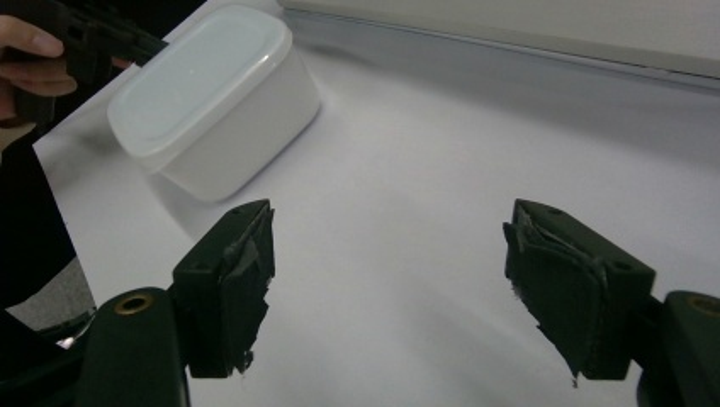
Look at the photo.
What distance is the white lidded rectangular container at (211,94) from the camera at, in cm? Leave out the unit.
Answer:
21.2
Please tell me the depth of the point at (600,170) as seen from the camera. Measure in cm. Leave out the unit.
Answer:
17.1
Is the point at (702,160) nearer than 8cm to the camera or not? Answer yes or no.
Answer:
no
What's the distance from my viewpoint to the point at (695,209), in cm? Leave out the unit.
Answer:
14.8
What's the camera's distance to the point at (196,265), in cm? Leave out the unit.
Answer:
6.9
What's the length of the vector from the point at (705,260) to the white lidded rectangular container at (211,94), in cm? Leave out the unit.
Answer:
24.3
